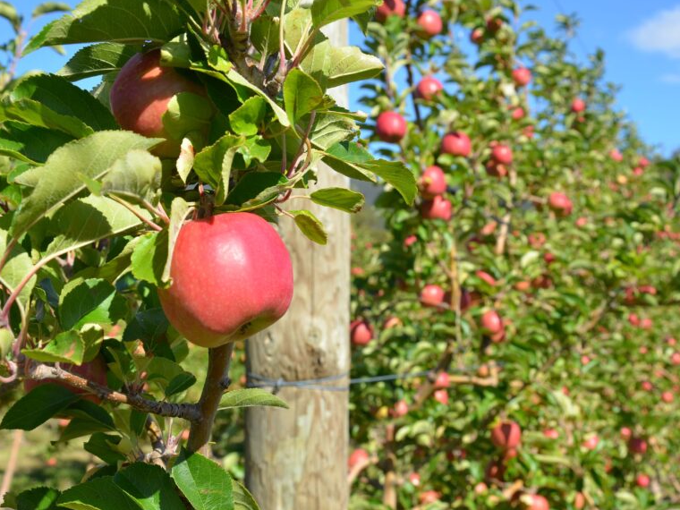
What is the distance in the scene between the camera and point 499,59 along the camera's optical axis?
3.14 m

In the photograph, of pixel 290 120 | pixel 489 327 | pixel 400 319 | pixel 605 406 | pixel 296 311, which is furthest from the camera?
pixel 605 406

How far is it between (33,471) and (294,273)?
3689 mm

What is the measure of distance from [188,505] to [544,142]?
3.42 m

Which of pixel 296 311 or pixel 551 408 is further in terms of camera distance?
pixel 551 408

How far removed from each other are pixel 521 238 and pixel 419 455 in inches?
40.3

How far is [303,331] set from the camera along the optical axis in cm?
132

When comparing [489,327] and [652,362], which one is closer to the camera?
[489,327]

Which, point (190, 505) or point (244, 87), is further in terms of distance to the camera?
point (190, 505)

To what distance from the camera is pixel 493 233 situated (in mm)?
2739

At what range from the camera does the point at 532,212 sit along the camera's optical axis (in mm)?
3095

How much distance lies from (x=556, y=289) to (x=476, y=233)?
39 centimetres

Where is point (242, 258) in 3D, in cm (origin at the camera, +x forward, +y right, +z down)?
(54, -8, 0)

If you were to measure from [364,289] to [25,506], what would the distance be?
210cm

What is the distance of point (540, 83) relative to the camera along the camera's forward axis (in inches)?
143

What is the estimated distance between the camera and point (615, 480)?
2.74 m

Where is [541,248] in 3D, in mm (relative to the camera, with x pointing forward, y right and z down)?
(2733, 847, -28)

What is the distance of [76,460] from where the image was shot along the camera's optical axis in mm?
4455

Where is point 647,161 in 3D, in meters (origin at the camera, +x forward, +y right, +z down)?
(4.90, 2.32, -0.70)

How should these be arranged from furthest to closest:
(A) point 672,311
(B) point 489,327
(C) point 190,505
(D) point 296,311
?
(A) point 672,311, (B) point 489,327, (D) point 296,311, (C) point 190,505

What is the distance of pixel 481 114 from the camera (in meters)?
2.75

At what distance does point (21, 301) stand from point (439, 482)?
205 cm

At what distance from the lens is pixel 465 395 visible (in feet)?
8.00
